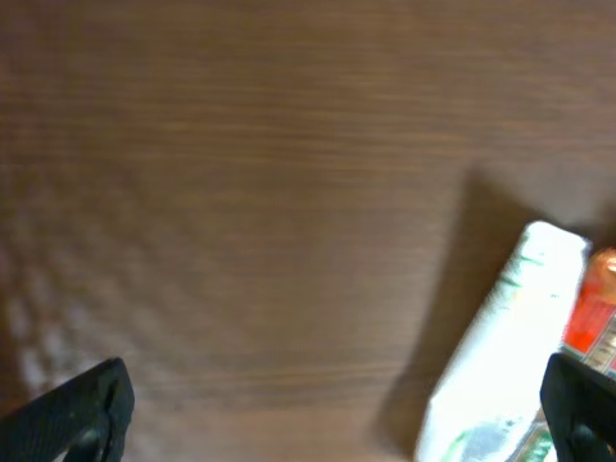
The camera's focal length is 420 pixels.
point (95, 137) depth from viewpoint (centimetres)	26
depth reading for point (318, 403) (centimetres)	30
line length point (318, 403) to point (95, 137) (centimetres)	23
